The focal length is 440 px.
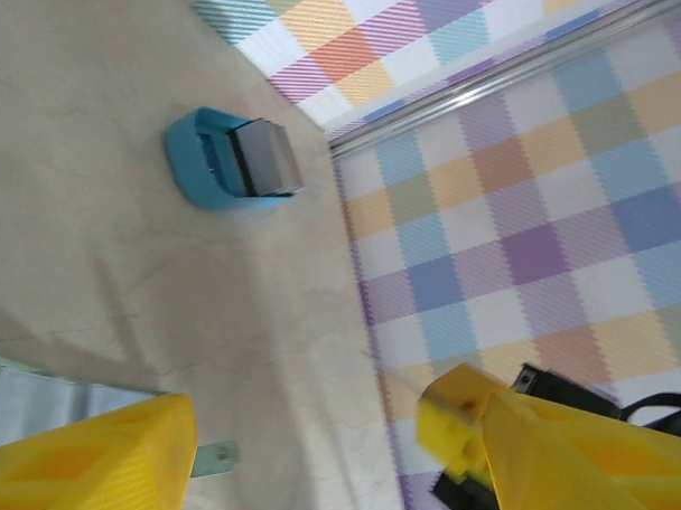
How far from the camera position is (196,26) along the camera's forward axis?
56.7 centimetres

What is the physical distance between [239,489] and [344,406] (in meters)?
0.245

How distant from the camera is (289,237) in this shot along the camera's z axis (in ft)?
2.034

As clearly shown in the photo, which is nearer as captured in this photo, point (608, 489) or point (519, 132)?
point (608, 489)

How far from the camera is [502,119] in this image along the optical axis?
833 millimetres

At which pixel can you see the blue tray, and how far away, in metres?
(203,160), 0.422 metres

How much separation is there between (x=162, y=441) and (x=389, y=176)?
34.26 inches

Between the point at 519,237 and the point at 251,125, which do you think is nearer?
the point at 251,125

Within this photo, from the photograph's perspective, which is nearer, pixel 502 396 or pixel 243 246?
pixel 502 396

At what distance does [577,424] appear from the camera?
7.4 centimetres

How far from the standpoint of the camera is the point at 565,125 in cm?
77.8

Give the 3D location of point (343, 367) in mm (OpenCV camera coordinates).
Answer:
(4, 164, 644)

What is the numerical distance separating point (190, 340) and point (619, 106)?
77.9 cm

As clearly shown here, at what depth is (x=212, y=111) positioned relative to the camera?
466 mm

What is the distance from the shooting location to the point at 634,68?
748 mm

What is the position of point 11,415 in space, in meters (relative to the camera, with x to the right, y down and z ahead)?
(-0.173, 0.084, 0.227)

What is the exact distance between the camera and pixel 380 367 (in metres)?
0.829

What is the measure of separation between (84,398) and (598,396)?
30.2 centimetres
